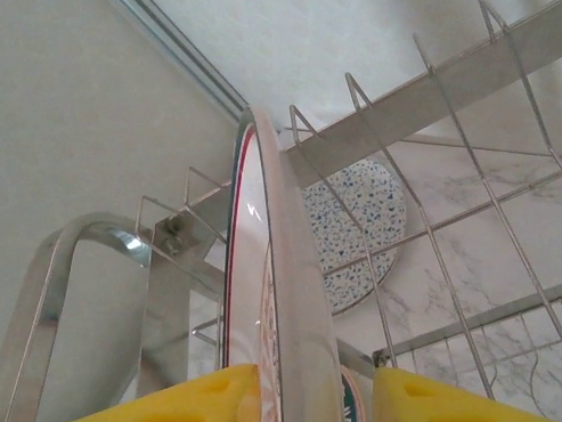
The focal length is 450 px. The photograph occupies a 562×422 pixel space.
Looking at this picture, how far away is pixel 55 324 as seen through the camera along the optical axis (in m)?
0.18

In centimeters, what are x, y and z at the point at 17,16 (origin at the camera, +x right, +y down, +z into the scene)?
(-34.7, -25.7, 61.8)

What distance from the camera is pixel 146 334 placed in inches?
8.64

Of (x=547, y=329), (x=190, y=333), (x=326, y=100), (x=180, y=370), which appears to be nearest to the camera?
(x=180, y=370)

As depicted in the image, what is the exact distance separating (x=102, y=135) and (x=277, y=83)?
286 millimetres

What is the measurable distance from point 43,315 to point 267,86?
62.6 cm

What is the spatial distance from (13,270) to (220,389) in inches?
27.33

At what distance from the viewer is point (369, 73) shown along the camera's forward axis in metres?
0.56

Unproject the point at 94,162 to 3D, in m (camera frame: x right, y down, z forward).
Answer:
(-0.289, -0.075, 0.718)

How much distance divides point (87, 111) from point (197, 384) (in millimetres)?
700

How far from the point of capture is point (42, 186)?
0.67 m

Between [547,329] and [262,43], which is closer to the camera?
[547,329]

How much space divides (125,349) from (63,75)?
467mm

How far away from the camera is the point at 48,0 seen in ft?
2.09

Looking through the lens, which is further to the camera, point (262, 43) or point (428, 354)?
point (262, 43)

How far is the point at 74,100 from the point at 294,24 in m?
0.35

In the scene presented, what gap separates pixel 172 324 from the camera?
0.23 m

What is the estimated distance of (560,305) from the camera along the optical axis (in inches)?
16.93

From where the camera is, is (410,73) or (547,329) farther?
(410,73)

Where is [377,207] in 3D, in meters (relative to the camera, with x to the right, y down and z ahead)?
(0.134, -0.006, 0.611)

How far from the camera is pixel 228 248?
8.25 inches

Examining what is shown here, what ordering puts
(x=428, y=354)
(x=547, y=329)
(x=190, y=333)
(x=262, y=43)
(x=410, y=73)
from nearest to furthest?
(x=190, y=333), (x=547, y=329), (x=428, y=354), (x=410, y=73), (x=262, y=43)

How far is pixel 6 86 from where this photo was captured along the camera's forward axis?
622mm
